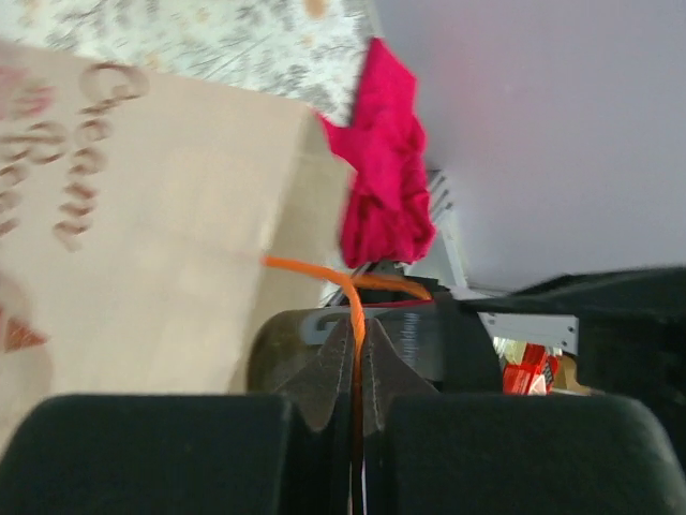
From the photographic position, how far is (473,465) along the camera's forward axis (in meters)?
0.03

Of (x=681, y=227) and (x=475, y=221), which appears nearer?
(x=681, y=227)

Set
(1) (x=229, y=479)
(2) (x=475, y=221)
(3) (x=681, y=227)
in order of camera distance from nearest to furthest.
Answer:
1. (1) (x=229, y=479)
2. (3) (x=681, y=227)
3. (2) (x=475, y=221)

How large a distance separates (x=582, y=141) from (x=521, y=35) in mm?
186

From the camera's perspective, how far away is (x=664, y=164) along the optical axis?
2.142 feet

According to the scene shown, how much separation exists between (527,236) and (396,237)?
333mm

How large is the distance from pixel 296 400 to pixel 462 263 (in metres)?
0.95

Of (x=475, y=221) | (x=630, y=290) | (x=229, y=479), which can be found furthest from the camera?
(x=475, y=221)

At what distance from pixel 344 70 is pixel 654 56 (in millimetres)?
411

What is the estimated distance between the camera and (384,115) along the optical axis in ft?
2.21

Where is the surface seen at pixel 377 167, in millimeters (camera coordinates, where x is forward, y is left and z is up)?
(651, -50, 126)

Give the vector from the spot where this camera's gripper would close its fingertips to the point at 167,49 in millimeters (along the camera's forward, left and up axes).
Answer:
(300, 173, 219)

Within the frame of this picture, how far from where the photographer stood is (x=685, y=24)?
21.31 inches

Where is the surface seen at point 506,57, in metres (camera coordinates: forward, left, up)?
(0.685, -0.248, 0.303)

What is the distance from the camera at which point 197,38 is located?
0.47 metres

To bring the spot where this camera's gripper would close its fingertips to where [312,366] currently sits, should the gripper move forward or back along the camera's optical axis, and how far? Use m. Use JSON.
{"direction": "back", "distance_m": 0.050}

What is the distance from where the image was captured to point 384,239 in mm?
684

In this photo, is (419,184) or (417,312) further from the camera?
(419,184)

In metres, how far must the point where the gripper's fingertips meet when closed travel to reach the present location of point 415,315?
0.06

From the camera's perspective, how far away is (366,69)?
26.62 inches

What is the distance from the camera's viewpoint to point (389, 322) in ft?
0.66

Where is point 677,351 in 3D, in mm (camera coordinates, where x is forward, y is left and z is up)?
(201, -154, -43)

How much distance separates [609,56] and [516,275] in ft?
1.51

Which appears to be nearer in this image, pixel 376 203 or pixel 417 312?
pixel 417 312

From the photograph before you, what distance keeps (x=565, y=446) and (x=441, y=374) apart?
0.17 metres

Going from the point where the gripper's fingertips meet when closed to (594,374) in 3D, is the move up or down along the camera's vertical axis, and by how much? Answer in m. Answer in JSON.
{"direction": "down", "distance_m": 0.041}

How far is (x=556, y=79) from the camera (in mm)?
665
